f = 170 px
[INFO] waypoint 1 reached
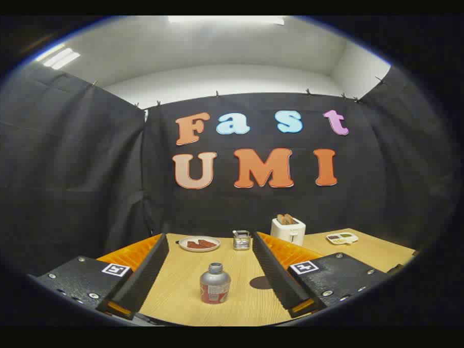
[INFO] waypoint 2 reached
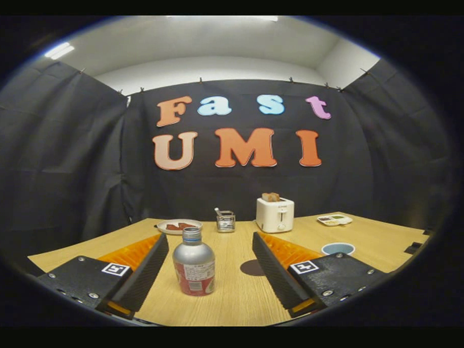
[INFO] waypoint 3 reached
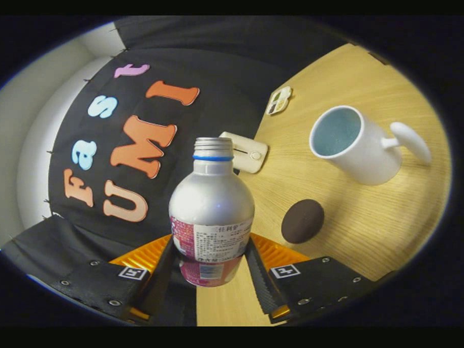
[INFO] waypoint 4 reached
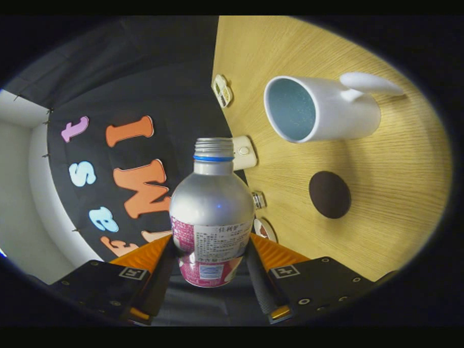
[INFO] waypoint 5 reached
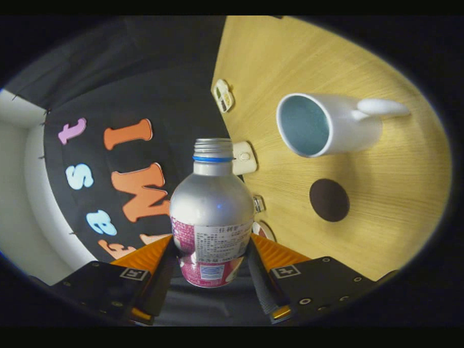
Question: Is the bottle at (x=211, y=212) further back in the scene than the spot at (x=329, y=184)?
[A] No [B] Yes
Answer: A

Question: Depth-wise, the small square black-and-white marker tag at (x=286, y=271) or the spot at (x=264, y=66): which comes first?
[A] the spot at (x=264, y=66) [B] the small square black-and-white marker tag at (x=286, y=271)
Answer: B

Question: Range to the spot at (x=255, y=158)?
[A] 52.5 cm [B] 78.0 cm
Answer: A

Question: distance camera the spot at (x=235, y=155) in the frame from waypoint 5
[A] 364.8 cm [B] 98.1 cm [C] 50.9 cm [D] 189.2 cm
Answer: C

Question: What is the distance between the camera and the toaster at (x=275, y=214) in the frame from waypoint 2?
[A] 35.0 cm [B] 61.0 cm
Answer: B

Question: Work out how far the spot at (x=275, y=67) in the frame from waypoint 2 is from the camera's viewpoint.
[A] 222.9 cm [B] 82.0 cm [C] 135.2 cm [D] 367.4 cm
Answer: C

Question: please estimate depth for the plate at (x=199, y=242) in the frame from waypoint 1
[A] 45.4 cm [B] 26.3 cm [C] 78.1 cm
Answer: C

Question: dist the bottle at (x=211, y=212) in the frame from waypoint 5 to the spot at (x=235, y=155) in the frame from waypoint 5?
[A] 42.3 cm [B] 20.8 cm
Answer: A

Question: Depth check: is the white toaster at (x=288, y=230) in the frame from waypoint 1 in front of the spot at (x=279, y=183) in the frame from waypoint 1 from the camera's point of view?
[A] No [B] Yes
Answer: B

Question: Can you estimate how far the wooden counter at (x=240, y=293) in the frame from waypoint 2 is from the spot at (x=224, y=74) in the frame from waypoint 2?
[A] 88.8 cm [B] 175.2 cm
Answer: B

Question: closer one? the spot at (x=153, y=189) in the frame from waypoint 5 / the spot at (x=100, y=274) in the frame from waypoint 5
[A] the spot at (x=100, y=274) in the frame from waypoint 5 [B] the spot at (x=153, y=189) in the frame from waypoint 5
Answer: A

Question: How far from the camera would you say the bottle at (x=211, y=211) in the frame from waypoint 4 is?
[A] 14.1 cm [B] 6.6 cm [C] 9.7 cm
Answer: C

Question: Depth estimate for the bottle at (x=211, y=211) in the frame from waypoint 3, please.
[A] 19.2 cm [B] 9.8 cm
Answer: B

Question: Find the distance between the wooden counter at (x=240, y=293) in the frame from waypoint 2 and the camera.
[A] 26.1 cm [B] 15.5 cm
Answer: A

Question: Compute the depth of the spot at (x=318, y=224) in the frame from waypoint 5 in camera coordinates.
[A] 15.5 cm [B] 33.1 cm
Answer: B

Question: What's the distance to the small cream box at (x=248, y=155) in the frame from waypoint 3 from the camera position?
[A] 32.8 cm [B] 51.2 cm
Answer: B

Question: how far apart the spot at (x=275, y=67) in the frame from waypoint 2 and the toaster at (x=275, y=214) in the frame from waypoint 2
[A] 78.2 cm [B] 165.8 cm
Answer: B

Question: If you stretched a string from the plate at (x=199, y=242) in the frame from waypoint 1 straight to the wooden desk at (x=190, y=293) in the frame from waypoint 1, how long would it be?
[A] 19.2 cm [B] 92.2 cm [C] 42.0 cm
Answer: C

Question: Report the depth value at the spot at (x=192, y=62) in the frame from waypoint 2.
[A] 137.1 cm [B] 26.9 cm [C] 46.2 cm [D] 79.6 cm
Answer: A

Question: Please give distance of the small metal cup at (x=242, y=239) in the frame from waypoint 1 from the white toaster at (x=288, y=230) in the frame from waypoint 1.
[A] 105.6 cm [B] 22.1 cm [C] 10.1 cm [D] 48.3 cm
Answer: B

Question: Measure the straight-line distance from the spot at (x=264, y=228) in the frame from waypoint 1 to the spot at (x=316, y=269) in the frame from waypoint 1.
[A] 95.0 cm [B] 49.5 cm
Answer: A

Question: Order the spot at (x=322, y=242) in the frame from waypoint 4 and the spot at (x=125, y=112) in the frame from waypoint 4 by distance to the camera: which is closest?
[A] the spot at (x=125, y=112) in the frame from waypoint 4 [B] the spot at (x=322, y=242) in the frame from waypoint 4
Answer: B

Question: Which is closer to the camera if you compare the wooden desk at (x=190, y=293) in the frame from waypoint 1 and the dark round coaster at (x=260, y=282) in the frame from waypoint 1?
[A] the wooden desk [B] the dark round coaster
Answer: A

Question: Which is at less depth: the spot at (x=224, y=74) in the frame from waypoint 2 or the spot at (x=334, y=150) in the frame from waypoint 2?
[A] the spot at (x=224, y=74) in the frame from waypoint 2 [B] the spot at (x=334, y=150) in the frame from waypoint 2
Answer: B

